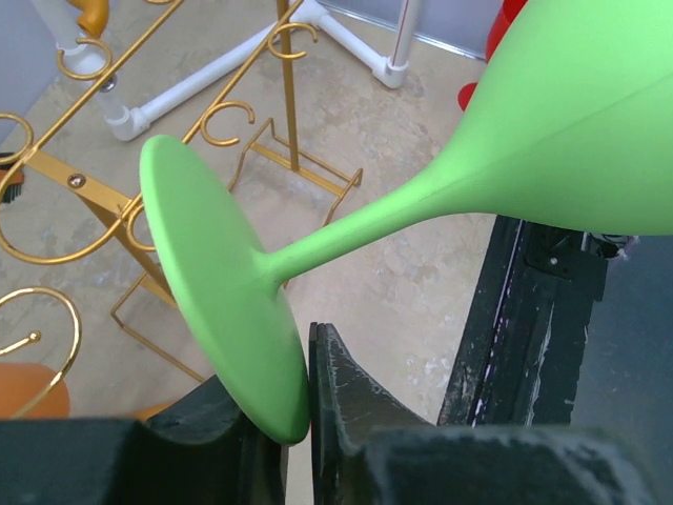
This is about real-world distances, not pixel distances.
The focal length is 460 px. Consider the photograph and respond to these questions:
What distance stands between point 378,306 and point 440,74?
0.413 meters

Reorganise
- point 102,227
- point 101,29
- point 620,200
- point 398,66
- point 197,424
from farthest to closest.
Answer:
1. point 398,66
2. point 102,227
3. point 101,29
4. point 620,200
5. point 197,424

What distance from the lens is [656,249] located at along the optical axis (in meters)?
0.651

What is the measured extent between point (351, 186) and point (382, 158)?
0.093 m

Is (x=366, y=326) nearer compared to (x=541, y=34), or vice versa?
(x=541, y=34)

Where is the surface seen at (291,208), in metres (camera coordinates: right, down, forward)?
(-0.063, -0.061, 0.636)

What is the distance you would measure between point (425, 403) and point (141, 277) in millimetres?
388

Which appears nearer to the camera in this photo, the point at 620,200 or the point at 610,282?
the point at 620,200

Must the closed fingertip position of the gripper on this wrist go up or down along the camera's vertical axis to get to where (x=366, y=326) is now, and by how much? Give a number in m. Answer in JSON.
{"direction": "down", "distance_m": 0.070}

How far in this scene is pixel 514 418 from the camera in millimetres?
551

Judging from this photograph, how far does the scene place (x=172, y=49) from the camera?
2.374 ft

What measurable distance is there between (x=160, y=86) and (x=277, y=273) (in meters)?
0.694

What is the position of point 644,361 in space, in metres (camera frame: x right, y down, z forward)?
(0.396, 0.140, 0.589)

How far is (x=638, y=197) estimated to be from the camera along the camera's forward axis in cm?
9.3

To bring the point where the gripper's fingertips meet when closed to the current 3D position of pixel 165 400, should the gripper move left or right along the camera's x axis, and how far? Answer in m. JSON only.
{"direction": "left", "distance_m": 0.191}

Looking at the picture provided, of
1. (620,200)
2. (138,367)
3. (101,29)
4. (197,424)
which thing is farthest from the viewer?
(138,367)

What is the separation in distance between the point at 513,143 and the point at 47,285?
625 mm

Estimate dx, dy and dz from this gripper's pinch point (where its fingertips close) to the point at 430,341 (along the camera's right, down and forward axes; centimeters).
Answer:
(13.1, 8.9, 43.5)

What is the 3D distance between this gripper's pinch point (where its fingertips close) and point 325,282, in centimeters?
45.2

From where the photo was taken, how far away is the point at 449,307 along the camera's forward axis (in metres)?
0.602

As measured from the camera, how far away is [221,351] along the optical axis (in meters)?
0.074

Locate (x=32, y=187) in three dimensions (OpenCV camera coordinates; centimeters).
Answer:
(-42.4, -9.0, 61.5)

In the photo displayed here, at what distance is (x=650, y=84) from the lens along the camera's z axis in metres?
0.083

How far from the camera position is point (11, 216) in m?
0.597

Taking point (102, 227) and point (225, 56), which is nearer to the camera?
point (102, 227)

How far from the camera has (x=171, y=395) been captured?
53.2 centimetres

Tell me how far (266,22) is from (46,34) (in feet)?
1.096
